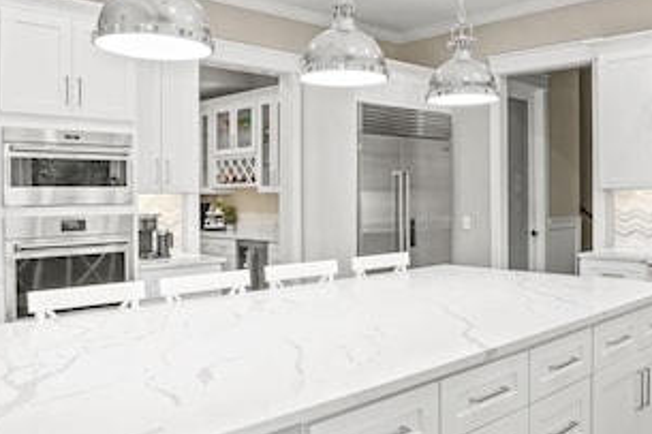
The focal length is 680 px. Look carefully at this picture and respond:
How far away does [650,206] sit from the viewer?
4931 mm

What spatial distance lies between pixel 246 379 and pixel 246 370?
8 cm

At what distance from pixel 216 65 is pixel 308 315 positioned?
117 inches

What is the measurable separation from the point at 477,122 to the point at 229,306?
3816mm

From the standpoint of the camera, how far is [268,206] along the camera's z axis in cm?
632

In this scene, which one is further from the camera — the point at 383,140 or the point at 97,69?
the point at 383,140

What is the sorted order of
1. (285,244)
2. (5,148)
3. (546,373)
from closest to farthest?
(546,373) → (5,148) → (285,244)

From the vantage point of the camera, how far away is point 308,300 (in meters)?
2.88

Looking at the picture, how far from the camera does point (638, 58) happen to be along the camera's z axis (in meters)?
4.59

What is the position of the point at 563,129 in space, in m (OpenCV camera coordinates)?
(2.45, -0.91, 6.76)

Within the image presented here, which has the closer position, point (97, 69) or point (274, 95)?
point (97, 69)

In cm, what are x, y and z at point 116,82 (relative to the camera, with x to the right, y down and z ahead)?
(-127, -83, 426)

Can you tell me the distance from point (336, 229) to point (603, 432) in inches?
123

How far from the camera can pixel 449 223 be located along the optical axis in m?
6.21

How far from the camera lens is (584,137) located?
690 cm

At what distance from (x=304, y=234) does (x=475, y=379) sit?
3495 millimetres

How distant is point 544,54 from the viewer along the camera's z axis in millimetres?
5128

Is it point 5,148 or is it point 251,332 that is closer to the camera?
point 251,332

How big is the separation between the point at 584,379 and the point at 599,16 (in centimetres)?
367

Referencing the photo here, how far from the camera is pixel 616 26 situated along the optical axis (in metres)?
5.04

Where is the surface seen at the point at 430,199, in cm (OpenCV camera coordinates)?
(96, -16, 605)

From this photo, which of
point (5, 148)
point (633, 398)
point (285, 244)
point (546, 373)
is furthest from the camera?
point (285, 244)

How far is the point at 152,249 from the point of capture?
4.83 meters
